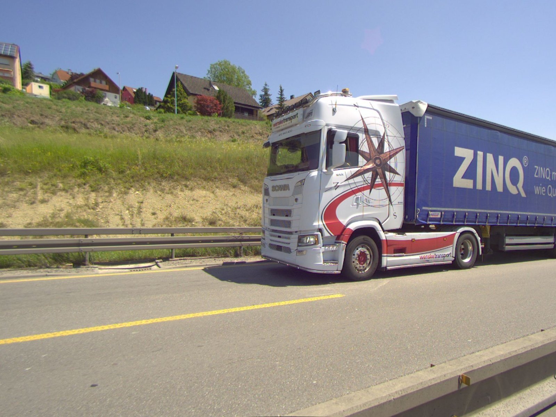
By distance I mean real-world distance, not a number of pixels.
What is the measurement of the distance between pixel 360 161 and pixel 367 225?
4.58 feet

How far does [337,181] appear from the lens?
7099 mm

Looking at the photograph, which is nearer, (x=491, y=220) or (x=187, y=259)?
(x=187, y=259)

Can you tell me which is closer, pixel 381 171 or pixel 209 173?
pixel 381 171

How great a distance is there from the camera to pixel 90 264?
825 centimetres

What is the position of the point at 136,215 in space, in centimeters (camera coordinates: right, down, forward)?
(-528, 27, 1304)

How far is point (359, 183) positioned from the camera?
730 centimetres

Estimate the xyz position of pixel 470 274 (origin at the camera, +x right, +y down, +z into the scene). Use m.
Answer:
(4.59, 1.50, 7.96)

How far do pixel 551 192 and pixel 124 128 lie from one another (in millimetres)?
31289

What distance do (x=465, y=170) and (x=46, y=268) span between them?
10.4m

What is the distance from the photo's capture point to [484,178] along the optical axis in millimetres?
9443

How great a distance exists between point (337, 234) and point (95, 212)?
952 centimetres

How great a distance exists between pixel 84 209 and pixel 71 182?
1.75 meters

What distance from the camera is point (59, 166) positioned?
1377 centimetres

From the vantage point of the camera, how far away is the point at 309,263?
8945mm

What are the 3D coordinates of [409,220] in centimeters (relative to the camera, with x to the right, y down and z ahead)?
(315, 27, 807)

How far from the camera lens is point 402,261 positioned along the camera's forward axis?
26.0 ft

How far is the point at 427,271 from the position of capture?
8.29 meters

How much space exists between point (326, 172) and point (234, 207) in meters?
8.67

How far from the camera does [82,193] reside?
13134 mm

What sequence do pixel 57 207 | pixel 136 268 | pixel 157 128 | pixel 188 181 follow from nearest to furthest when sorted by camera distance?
pixel 136 268 → pixel 57 207 → pixel 188 181 → pixel 157 128

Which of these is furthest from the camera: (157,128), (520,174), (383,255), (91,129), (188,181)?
(157,128)

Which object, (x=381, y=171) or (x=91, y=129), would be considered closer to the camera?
(x=381, y=171)
